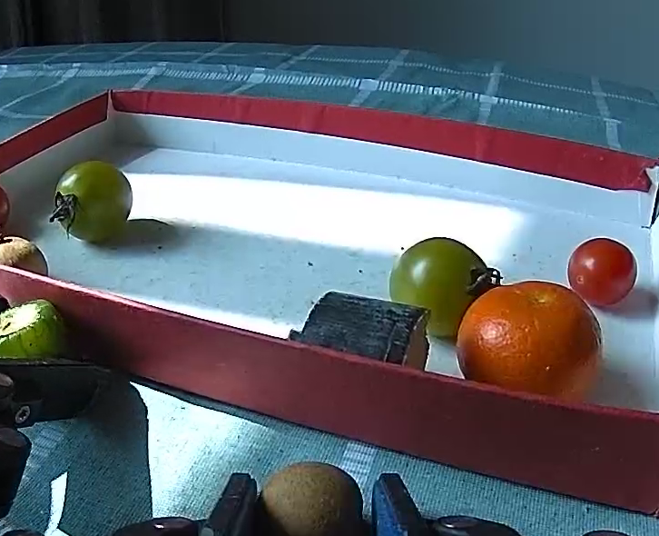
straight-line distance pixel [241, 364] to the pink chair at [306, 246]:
pink chair not visible
